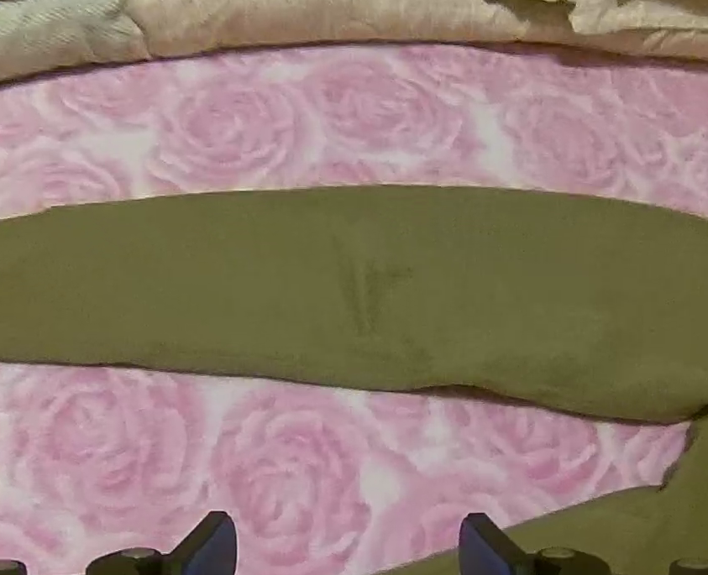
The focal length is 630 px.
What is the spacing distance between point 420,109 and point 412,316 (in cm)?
21.3

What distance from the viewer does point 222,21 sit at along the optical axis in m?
0.512

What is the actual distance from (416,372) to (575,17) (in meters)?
0.408

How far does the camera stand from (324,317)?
404 millimetres

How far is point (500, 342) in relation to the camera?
0.397m

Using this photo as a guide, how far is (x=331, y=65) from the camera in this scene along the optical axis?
1.796 feet

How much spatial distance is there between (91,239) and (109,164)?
76 mm

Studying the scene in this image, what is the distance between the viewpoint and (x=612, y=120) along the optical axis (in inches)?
22.24

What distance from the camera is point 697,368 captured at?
39.2cm

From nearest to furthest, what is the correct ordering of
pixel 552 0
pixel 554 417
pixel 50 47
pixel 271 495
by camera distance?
pixel 271 495 < pixel 554 417 < pixel 50 47 < pixel 552 0

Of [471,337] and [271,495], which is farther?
[471,337]

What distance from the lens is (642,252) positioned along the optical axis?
1.522 ft

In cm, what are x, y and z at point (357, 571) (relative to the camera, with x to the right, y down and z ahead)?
(0.2, 15.3, 31.8)

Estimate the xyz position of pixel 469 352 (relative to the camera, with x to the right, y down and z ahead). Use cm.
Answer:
(7.3, 4.0, 39.3)

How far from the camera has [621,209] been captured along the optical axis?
0.489 metres

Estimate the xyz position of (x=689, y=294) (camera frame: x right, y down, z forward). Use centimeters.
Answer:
(26.2, -0.2, 44.4)

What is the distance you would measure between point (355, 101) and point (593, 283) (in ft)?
0.809

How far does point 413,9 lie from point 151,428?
0.425 m

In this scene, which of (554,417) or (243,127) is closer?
(554,417)

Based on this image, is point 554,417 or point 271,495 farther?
point 554,417

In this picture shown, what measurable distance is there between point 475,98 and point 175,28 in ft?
0.891

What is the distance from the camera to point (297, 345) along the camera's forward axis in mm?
390

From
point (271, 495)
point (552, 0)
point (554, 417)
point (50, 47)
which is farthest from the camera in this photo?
point (552, 0)
